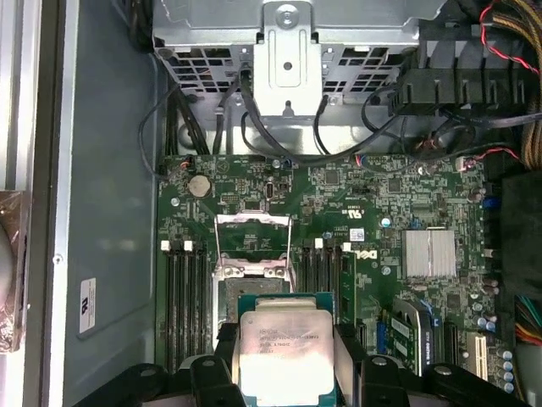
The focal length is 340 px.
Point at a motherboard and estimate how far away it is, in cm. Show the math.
Position in the image: (381, 235)
Endpoints: (157, 255), (486, 274)
Size in pixels = √((486 - 157)² + (274 - 255)²) = 330 px
Physical size ≈ 30.2 cm
Distance = focal length · physical size / size in pixels = 340 · 30.2 / 330 = 31.1 cm
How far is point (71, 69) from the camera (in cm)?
16.9
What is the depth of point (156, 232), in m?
0.311
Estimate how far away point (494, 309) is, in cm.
30.1
